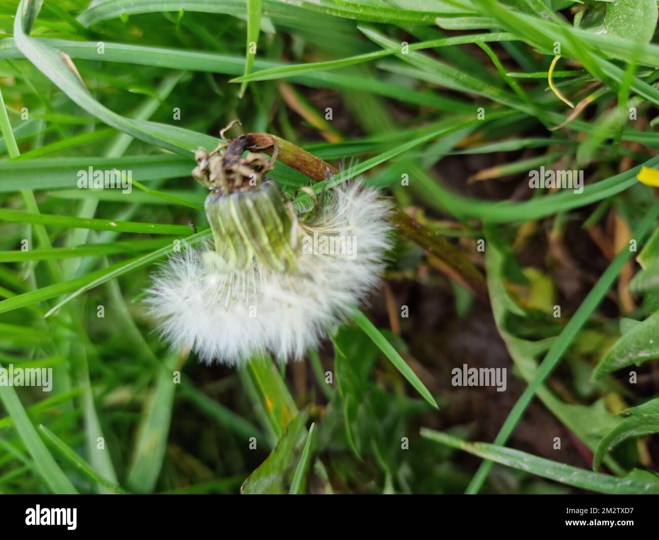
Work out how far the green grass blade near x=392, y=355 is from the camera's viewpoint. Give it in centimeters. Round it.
12 centimeters
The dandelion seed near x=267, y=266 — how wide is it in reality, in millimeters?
34 millimeters
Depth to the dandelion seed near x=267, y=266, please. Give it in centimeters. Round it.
10 centimeters
